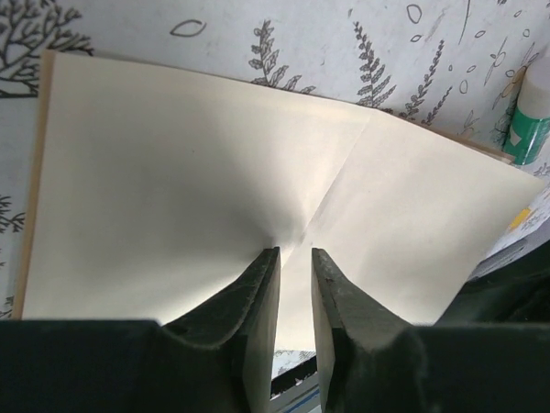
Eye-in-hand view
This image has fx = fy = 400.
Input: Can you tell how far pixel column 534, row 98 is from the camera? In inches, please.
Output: Roughly 7.1 in from the viewpoint.
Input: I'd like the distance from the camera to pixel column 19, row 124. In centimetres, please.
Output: About 6.9 cm from the camera.
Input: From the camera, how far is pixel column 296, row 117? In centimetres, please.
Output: It's 10.8 cm away.
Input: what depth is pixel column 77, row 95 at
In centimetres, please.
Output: Pixel column 77, row 95 sits about 7.1 cm away.
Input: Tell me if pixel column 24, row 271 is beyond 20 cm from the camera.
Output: No.
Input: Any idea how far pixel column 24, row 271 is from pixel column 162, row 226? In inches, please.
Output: About 1.3 in, straight-line.
